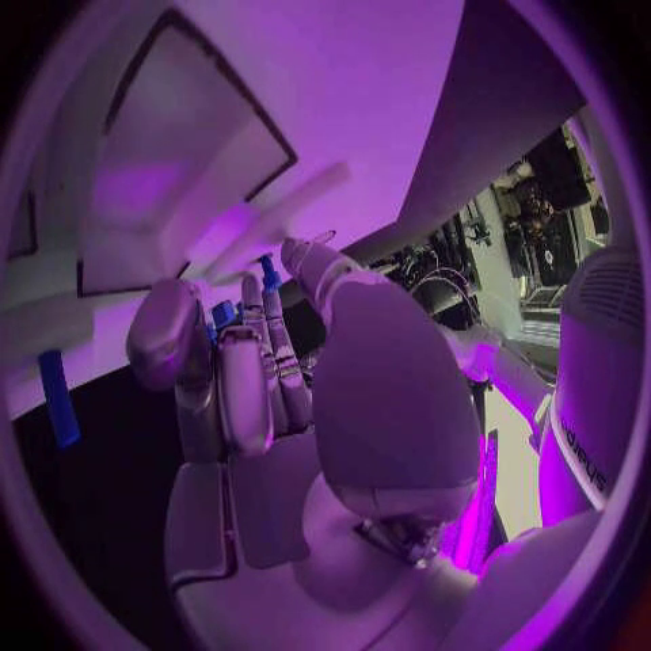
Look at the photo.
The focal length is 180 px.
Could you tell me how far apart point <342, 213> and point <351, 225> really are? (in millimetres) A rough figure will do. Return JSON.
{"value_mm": 38}
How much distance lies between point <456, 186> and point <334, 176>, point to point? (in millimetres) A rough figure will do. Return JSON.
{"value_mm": 205}
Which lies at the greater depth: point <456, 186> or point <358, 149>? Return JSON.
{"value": "point <456, 186>"}
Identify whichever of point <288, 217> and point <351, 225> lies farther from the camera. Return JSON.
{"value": "point <351, 225>"}
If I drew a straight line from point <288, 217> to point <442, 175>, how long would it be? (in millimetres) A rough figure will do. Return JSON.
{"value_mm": 160}
